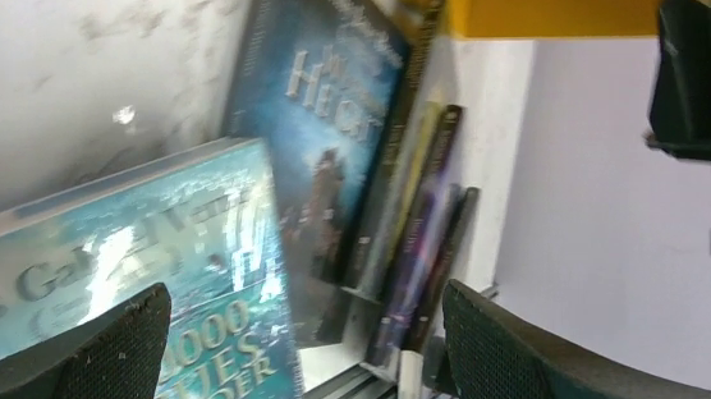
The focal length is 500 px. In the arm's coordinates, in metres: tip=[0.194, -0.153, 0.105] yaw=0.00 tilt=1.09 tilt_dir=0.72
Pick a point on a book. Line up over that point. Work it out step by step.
Book: at (1, 283)
Where the gripper would land: (174, 253)
Offset right in the picture ≈ -0.055 m
Offset up in the picture ≈ 0.005 m (as if seen from straight overhead; perspective puts the point's pixel below the landing spot)
Picture right, in the arm's axes = (cos(yaw), sin(yaw)) = (cos(0.00), sin(0.00)) = (1.000, 0.000)
Picture up, in the arm's axes = (-sin(yaw), cos(yaw)) = (0.000, 1.000)
Move = offset right × picture right + offset up × picture up = -0.055 × (1.000, 0.000) + 0.005 × (0.000, 1.000) = (-0.055, 0.005) m
New position = tip + move = (0.194, -0.153) + (-0.055, 0.005) = (0.139, -0.148) m
Length of the move = √((-0.055)² + 0.005²) = 0.055 m
Lined up before moving (within 0.02 m)? 0.055 ≥ 0.02, so no
